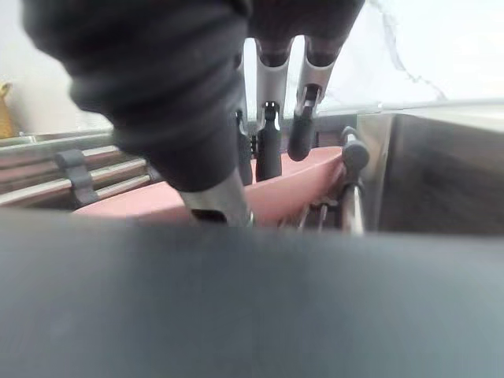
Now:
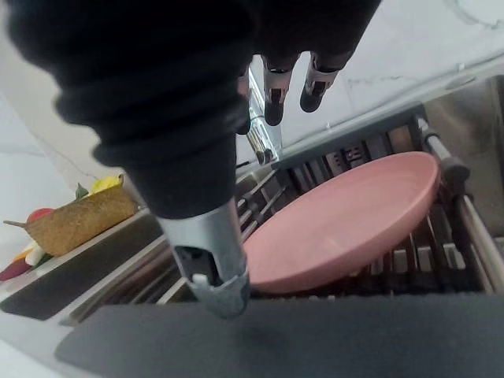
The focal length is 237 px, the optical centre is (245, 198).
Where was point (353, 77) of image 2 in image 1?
hidden
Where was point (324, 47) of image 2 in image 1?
on the gripper
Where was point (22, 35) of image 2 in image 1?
on the gripper
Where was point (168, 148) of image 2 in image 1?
on the gripper
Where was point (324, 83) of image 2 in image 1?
on the gripper
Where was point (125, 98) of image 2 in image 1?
on the gripper
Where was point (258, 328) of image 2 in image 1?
on the gripper
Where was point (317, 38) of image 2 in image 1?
on the gripper
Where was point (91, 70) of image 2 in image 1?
on the gripper
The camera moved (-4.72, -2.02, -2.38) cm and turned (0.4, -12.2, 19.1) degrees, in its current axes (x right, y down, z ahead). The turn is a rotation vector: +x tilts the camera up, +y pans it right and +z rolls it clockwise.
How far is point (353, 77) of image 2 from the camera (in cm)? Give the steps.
Match in image 1: hidden, so can't triangulate
Depth ≈ 43.7 cm
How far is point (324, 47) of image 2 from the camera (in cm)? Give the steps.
Match in image 1: it moves with the camera, so can't triangulate
Depth ≈ 7.4 cm
